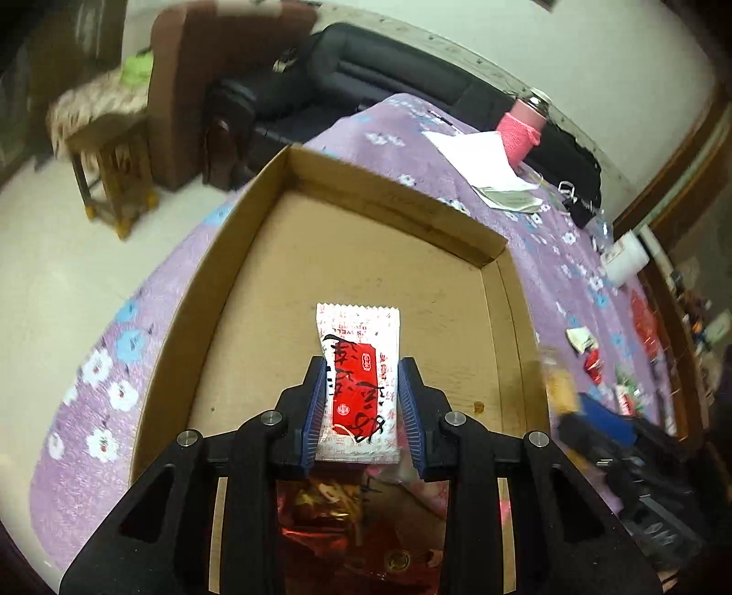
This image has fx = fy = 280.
For the log: distance between point <502, 257> and point <524, 274>?
A. 7.7 cm B. 1.8 cm C. 3.7 cm
A
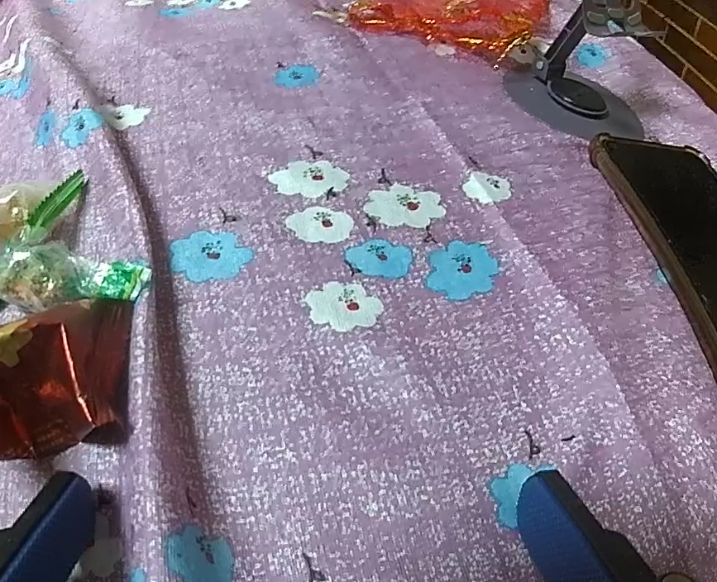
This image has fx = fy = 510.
For the log: distance between point <8, 30> and point <117, 541>?
A. 38.1 cm B. 78.4 cm
A
